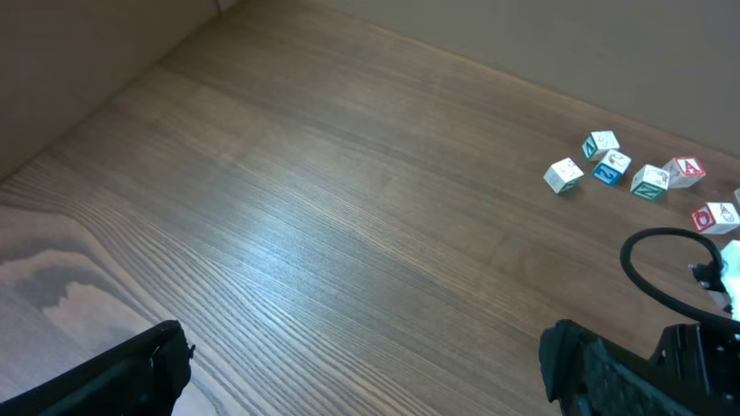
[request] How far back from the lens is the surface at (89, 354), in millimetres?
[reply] 410 mm
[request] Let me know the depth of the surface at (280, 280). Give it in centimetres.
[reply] 44.7 cm
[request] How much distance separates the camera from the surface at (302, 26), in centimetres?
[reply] 69.0 cm
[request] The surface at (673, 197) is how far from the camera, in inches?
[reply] 19.8 in
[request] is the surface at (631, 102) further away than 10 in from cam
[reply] yes
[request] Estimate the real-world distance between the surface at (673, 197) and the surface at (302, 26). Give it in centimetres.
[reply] 65.3 cm
